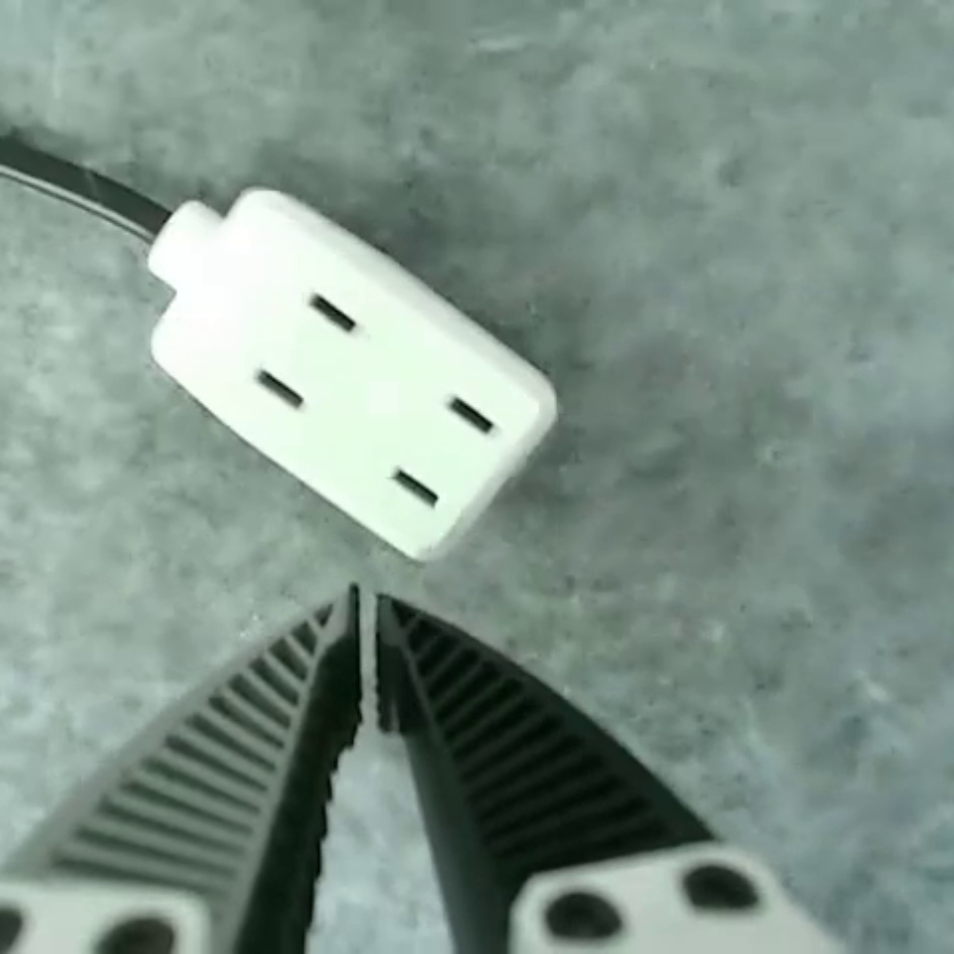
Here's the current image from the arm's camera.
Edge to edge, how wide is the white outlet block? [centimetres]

2.9

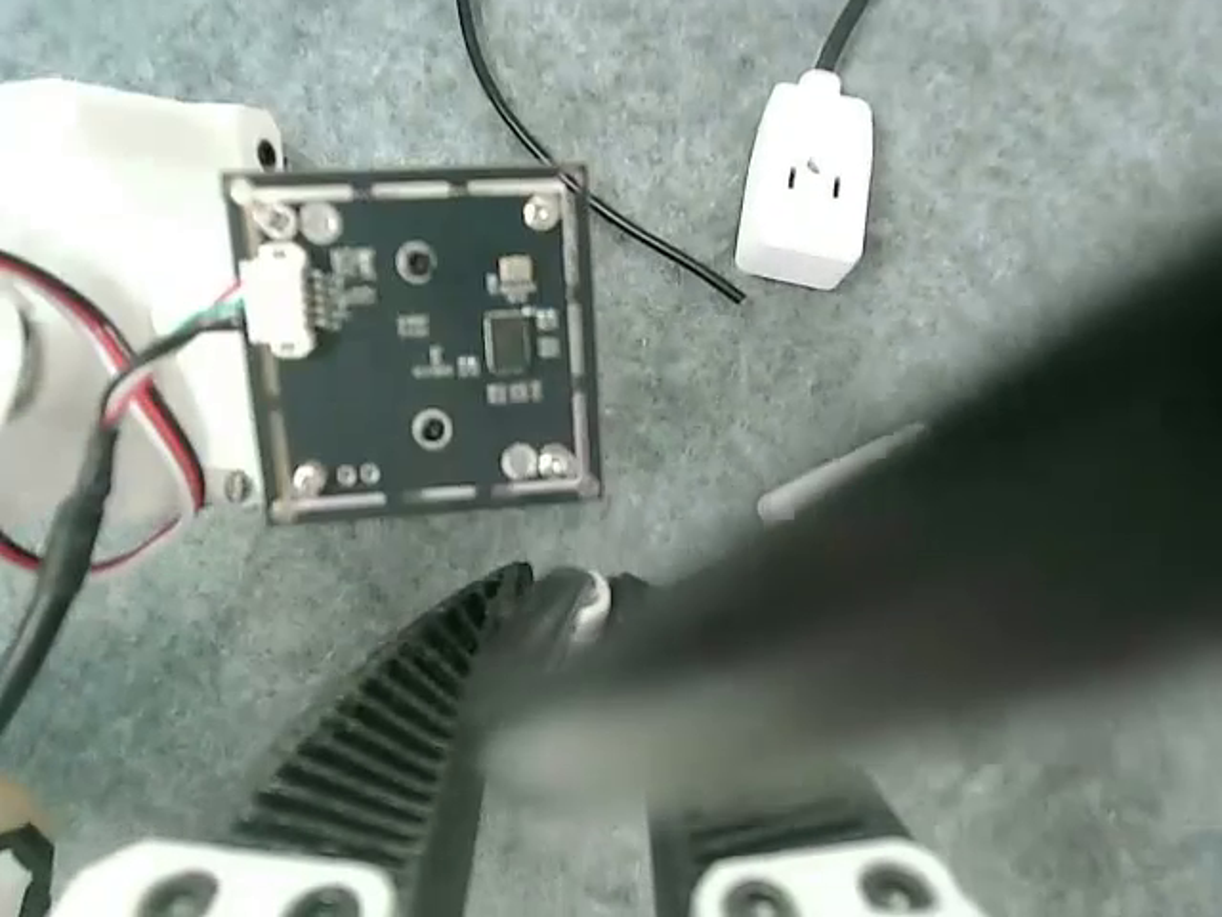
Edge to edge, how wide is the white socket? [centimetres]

3.2

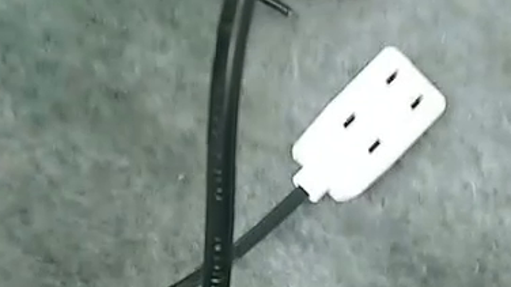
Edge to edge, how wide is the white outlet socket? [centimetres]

3.2

